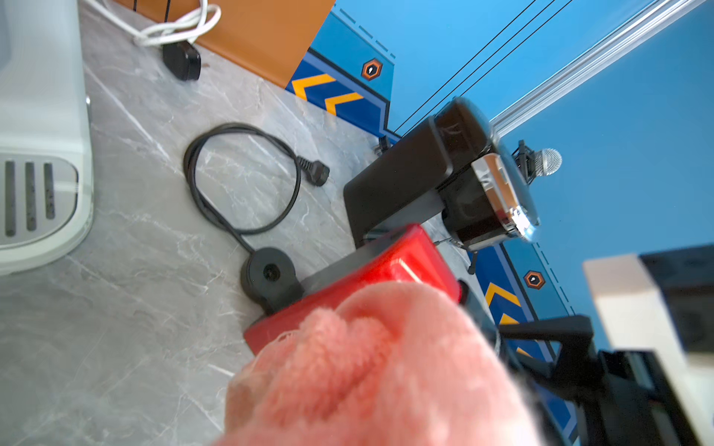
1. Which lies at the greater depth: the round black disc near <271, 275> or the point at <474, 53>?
the point at <474, 53>
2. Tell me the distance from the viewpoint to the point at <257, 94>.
42.8 cm
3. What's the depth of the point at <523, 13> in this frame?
49.8 cm
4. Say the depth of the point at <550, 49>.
58.6 cm
